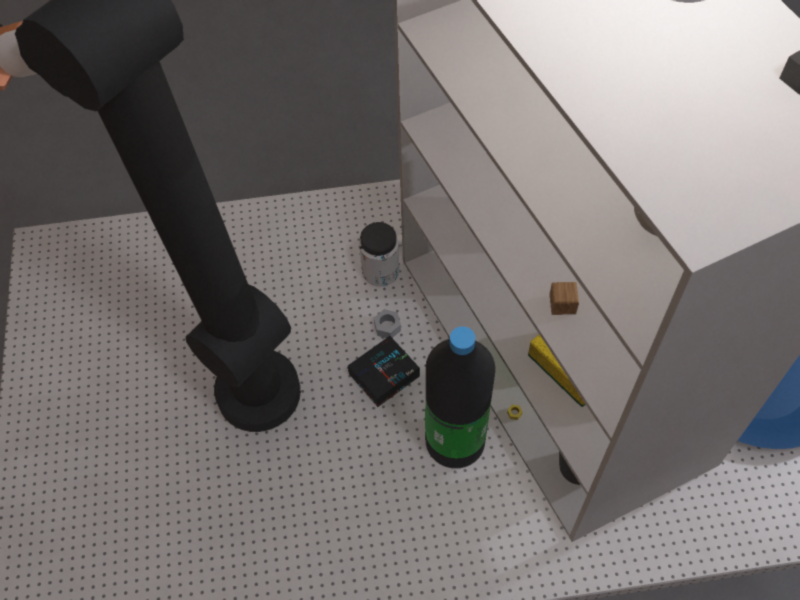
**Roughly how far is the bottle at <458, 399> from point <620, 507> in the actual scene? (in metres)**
0.29 meters

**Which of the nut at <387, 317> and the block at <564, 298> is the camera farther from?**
the nut

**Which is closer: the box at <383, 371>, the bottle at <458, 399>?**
the bottle

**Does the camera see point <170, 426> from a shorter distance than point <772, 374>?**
no

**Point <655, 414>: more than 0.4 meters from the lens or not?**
yes

